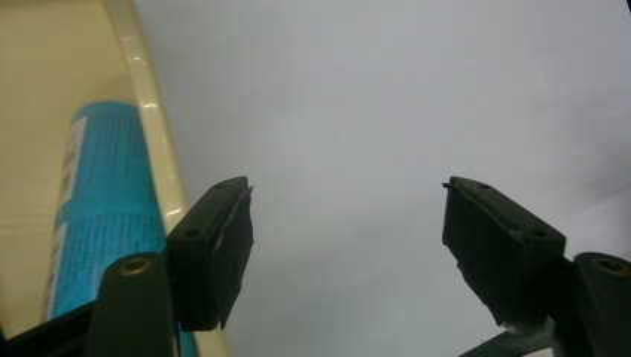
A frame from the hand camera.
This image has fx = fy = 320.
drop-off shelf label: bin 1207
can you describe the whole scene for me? the view looks past two black gripper fingers, spread apart with nothing between them, at a plain pale grey surface. on the left is the edge of a cream tray with a blue cylinder in it, which has small printed text and a white panel. the image is a bit blurry and dim.
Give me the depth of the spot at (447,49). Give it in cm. 37.1
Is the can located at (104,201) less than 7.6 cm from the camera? No.
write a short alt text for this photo open black gripper jaws beside a cream tray holding a blue cylindrical container.
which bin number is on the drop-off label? the label says bin 1207.
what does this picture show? a robot gripper's two dark jaws are open over a plain pale grey surface, with a blue cylinder in a cream-coloured tray on the left.
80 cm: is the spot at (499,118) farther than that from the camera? No.
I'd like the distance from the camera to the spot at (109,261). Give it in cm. 15.3
